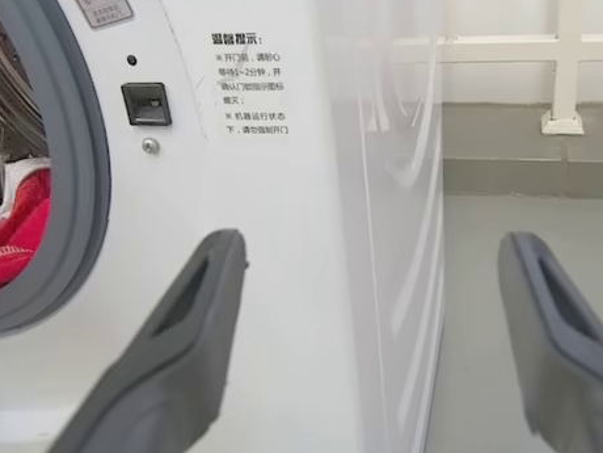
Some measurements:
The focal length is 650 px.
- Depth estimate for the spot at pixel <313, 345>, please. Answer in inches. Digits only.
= 13.3
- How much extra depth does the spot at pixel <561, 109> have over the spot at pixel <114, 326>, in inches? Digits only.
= 25.0
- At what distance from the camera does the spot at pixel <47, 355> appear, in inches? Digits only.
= 17.2
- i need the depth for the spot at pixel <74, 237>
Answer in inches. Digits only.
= 14.5
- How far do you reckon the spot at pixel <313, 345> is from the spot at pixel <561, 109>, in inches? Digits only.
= 33.9
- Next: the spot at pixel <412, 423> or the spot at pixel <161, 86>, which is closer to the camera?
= spot at pixel <161, 86>
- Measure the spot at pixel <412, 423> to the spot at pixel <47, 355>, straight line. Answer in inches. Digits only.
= 11.0
